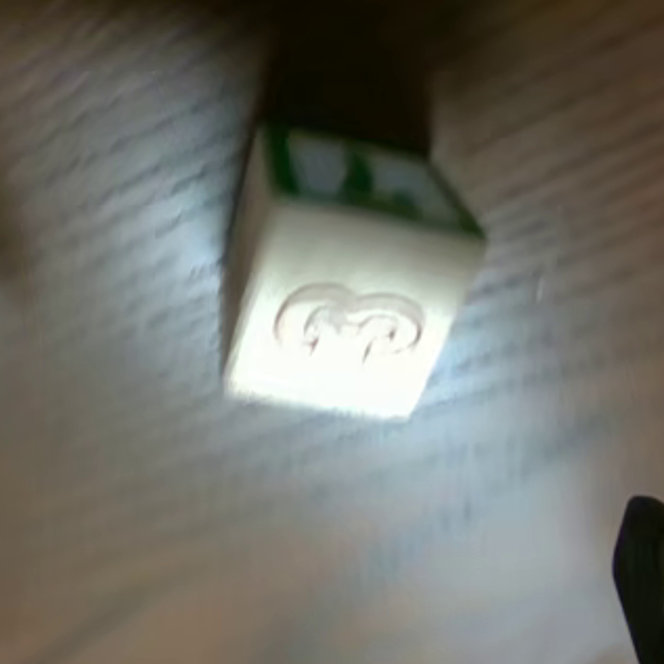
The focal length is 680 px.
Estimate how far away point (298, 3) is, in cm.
9.7
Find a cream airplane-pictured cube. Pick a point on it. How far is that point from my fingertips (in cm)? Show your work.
Where the fingertips would meet: at (281, 561), depth: about 9.5 cm
Cream airplane-pictured cube: at (357, 254), depth: about 8.7 cm
Forward = object depth - fingertip depth = 8.7 - 9.5 = -0.8 cm
Right of the fingertips: about 1.0 cm
Down from the fingertips: about -4.2 cm
Distance = sqrt(forward^2 + right^2 + down^2) = sqrt((-0.8)^2 + 1.0^2 + (-4.2)^2) = 4.4 cm
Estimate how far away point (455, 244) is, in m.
0.09
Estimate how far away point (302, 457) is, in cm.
14.5
